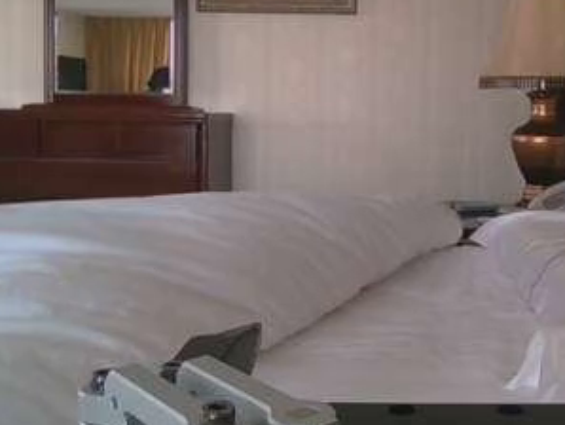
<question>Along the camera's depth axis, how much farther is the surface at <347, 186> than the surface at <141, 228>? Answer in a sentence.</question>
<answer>The range offset of the surface at <347, 186> beyond the surface at <141, 228> is 9.3ft.</answer>
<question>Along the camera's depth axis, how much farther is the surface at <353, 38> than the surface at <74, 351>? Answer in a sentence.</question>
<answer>The range offset of the surface at <353, 38> beyond the surface at <74, 351> is 9.6ft.</answer>
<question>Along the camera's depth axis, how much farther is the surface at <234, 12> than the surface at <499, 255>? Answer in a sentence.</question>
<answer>The range offset of the surface at <234, 12> beyond the surface at <499, 255> is 6.9ft.</answer>
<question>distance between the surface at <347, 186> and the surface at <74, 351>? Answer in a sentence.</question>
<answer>A string stretched from the surface at <347, 186> to the surface at <74, 351> would measure 10.1ft.</answer>
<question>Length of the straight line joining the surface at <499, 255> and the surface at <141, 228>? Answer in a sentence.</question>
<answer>Measured point to point, the surface at <499, 255> and the surface at <141, 228> are 3.1ft apart.</answer>
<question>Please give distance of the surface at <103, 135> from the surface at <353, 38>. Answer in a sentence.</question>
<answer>The segment joining the surface at <103, 135> and the surface at <353, 38> has a length of 4.2ft.</answer>
